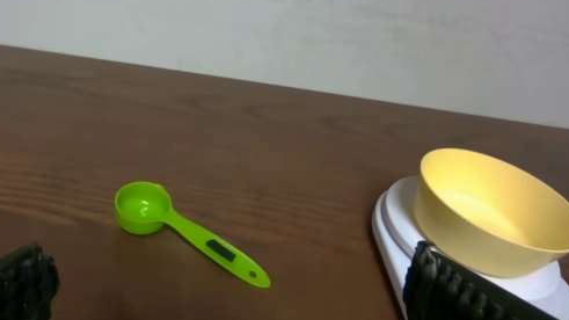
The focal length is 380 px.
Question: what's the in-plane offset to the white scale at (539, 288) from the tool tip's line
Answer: 23.3 centimetres to the right / 15.6 centimetres down.

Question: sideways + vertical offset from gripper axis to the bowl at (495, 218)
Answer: 23.1 centimetres to the right / 13.7 centimetres down.

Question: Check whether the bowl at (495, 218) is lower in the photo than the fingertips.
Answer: No.

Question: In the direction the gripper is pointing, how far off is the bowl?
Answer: 19.5 centimetres.

